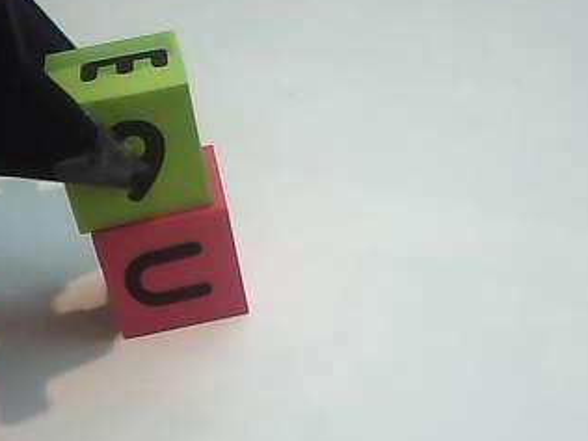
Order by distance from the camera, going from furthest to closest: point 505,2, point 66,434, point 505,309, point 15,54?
point 505,2 > point 505,309 > point 66,434 > point 15,54

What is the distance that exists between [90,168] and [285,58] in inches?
10.90

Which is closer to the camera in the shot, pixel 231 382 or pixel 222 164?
pixel 231 382

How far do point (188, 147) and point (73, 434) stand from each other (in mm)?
107

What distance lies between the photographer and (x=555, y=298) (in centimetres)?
32.0

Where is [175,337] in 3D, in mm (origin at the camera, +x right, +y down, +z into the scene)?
(-46, 46, 327)

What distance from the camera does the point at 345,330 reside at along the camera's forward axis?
1.045ft

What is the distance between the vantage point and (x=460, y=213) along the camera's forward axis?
372mm

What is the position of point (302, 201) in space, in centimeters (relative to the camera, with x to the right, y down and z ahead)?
(0.4, -0.9, 39.5)

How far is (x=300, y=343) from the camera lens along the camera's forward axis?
31.6cm

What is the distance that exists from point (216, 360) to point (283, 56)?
0.271 meters

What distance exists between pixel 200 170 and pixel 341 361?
0.086 metres

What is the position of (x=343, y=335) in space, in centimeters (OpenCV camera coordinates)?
(1.8, 4.3, 31.7)

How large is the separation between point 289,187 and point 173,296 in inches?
4.08

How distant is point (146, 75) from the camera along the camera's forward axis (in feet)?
0.945

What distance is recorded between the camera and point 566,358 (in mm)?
295

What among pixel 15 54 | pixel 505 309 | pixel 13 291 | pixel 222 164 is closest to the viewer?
pixel 15 54

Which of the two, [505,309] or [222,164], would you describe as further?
[222,164]

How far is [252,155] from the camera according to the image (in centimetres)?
43.7

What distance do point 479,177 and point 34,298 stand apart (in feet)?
0.676

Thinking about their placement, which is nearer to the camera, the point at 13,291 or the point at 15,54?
the point at 15,54

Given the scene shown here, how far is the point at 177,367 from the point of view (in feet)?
1.027

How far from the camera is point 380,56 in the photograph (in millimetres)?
516
